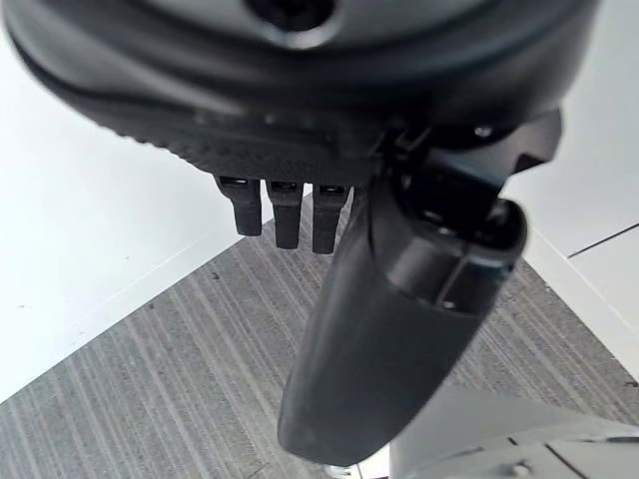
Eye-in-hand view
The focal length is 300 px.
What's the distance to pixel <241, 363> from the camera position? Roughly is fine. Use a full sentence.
Pixel <241, 363> is at a depth of 64 centimetres.
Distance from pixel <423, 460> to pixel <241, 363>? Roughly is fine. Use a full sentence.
The direct distance between pixel <241, 363> and pixel <423, 460> works out to 60 centimetres.
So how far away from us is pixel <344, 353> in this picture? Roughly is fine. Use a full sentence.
Relative to the camera, pixel <344, 353> sits at a depth of 6 centimetres.
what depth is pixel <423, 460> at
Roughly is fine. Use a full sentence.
The z-distance from the camera to pixel <423, 460> is 11 centimetres.
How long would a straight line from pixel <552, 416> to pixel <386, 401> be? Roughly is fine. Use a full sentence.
In the real scene, pixel <552, 416> and pixel <386, 401> are separated by 10 centimetres, point to point.
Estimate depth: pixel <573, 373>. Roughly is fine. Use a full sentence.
The depth of pixel <573, 373> is 60 centimetres.
